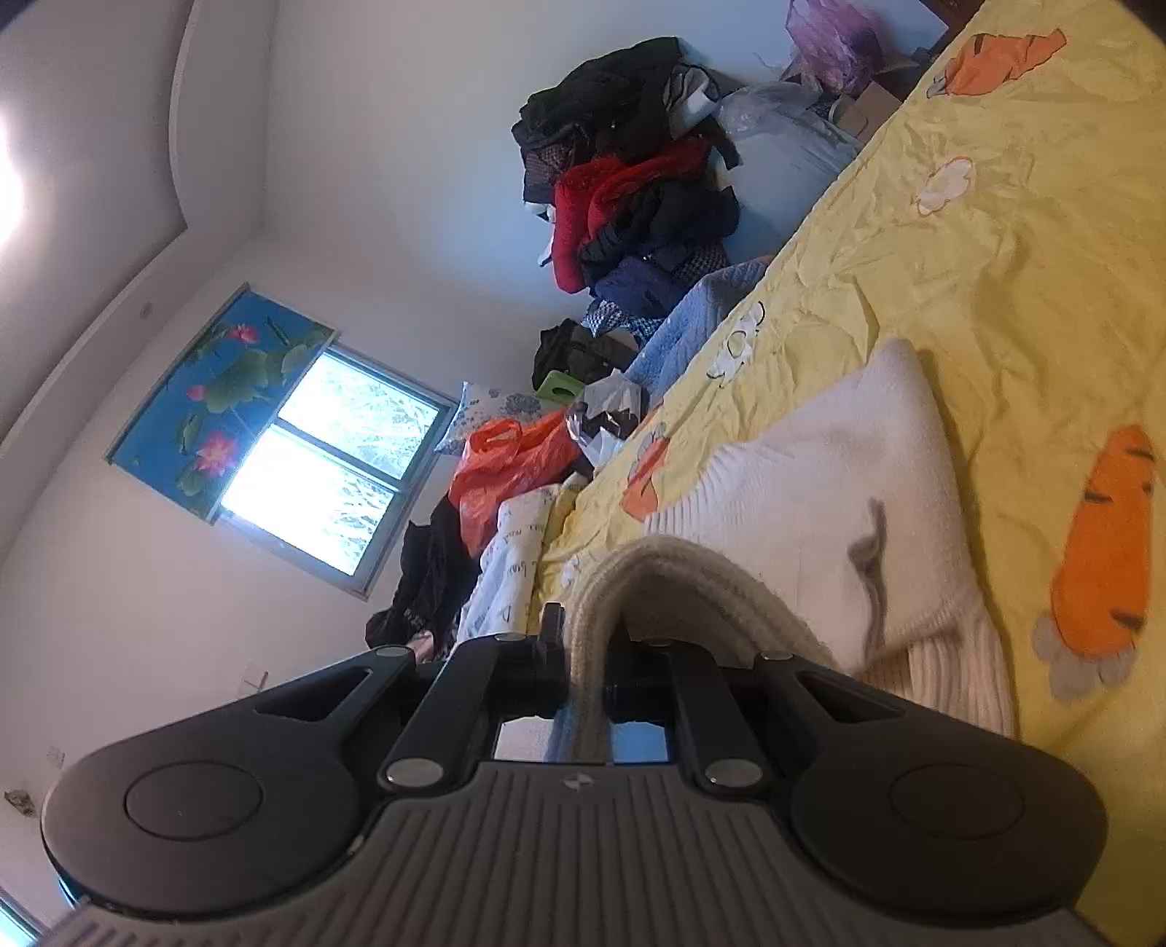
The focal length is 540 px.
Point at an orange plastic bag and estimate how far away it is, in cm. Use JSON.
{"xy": [508, 458], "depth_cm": 111.6}
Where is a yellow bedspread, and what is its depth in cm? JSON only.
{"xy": [998, 225], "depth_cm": 21.4}
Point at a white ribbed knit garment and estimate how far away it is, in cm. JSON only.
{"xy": [852, 478], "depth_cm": 26.0}
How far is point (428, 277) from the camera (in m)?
2.760
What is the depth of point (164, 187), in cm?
172.9
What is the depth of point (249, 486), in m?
2.200
